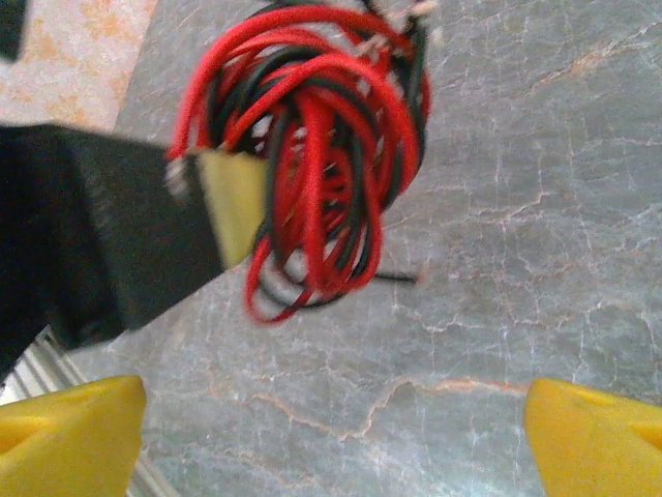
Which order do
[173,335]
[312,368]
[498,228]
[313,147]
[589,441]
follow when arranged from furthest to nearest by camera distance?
[173,335] → [312,368] → [498,228] → [313,147] → [589,441]

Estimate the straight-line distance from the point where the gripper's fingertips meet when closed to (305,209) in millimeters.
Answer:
47

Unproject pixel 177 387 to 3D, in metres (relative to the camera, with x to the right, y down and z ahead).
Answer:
(-0.136, 0.123, 0.346)

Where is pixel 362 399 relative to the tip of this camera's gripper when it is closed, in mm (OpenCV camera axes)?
(16, 57, 148)

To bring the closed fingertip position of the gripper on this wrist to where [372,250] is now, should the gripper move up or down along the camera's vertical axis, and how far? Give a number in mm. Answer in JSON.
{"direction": "up", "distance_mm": 34}

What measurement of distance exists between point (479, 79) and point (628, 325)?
0.154 metres

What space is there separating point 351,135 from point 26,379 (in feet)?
2.090

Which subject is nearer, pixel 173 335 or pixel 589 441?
pixel 589 441

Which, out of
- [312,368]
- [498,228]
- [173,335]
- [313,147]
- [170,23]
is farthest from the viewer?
[170,23]

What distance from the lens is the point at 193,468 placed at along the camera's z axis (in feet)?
1.030

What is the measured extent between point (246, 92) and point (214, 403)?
0.269m

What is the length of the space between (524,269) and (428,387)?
81 millimetres

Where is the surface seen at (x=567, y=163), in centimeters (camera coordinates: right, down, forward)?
(11.7, -4.1, 20.1)

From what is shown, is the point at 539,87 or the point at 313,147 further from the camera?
the point at 539,87

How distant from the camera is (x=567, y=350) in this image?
0.607 ft

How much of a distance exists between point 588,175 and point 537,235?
0.037 metres

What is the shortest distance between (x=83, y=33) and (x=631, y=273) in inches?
26.83

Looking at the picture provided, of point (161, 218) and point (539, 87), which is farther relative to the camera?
point (539, 87)

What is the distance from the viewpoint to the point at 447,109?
247 millimetres

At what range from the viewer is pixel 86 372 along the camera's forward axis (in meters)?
0.447

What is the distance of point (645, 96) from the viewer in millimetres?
187

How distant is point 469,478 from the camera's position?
198 millimetres

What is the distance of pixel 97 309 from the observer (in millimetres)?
119

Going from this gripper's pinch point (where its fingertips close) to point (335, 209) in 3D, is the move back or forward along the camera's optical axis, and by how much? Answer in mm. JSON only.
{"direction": "forward", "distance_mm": 23}

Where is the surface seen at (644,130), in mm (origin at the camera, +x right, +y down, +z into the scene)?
(143, -53, 185)

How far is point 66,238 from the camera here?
0.111m

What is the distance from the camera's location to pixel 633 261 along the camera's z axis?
0.581 feet
